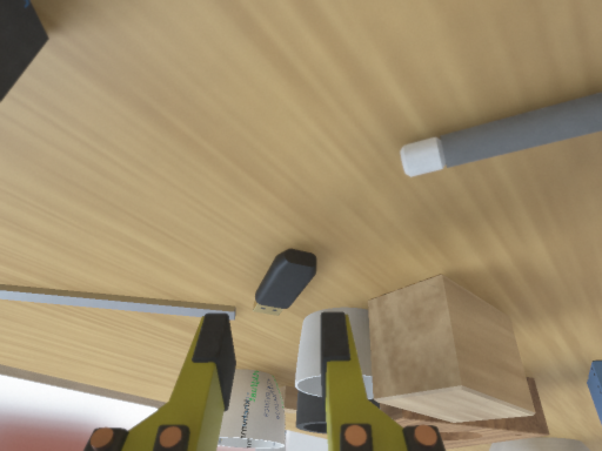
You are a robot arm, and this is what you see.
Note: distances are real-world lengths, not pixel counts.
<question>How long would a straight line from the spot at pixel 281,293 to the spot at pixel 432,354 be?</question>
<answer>5.9 cm</answer>
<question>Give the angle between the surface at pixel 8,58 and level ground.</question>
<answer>90 degrees</answer>
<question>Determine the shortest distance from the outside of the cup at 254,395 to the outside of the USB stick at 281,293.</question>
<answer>11.3 cm</answer>
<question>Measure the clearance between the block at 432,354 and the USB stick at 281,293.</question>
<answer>3.2 cm</answer>
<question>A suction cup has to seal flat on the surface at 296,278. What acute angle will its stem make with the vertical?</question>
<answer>1 degree</answer>
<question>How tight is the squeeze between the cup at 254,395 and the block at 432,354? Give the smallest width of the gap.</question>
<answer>12.4 cm</answer>
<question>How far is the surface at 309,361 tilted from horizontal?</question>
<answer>87 degrees</answer>
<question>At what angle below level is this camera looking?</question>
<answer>35 degrees</answer>
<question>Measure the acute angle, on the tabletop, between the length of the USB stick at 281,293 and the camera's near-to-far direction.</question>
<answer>16 degrees</answer>
